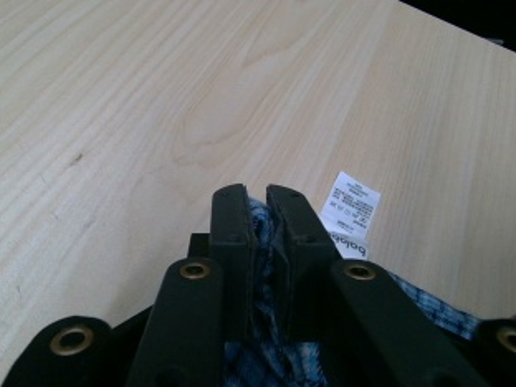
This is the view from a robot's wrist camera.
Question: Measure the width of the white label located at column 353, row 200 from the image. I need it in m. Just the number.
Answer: 0.02

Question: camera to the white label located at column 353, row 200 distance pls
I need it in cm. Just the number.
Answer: 19

